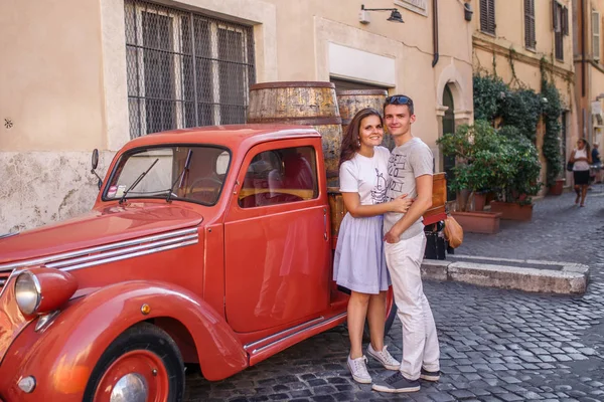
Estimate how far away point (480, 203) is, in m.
11.289
